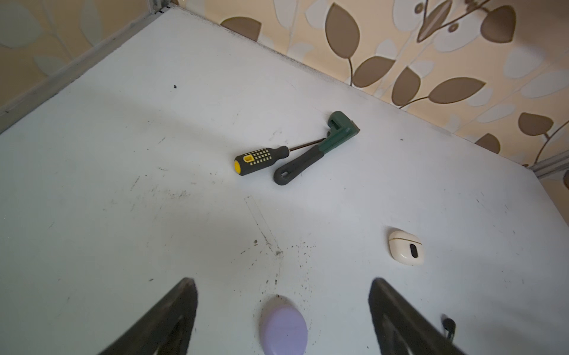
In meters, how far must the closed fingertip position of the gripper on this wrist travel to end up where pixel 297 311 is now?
0.15

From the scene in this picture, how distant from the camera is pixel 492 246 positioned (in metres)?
0.39

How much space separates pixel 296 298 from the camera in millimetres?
236

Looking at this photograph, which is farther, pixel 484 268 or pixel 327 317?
pixel 484 268

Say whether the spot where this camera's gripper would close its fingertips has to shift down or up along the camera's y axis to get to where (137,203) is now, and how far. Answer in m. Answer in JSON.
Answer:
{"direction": "up", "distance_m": 0.022}

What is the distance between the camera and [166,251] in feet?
0.72

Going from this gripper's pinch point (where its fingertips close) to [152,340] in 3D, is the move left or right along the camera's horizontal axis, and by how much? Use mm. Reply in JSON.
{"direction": "left", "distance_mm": 42}

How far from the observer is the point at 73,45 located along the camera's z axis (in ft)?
1.11

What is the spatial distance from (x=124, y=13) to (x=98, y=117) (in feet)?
0.96

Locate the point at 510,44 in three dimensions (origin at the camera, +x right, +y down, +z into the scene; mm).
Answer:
(489, -270, 429)

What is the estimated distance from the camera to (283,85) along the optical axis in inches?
17.10

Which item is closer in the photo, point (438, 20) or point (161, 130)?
point (161, 130)

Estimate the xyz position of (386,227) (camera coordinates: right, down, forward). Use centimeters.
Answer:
(17.1, 7.9, 33.2)

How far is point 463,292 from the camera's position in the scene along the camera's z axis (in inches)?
12.48

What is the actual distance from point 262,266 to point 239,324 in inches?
2.30

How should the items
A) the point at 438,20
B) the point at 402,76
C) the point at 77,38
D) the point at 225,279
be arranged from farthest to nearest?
the point at 402,76
the point at 438,20
the point at 77,38
the point at 225,279

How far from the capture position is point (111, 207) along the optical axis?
22.2cm

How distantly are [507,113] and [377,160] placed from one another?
453 millimetres

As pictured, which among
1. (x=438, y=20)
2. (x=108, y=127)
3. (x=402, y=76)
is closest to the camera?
(x=108, y=127)

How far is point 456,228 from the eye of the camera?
15.07 inches

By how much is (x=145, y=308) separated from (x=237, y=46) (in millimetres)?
479

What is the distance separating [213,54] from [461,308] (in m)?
0.60

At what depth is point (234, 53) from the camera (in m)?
0.44

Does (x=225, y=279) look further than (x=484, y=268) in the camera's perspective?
No

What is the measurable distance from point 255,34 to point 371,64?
30.5cm

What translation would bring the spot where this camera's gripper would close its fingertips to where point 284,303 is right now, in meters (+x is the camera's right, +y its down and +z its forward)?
(0.001, 0.086, 0.135)

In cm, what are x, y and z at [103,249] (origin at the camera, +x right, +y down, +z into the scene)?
(-18.4, 6.9, 20.2)
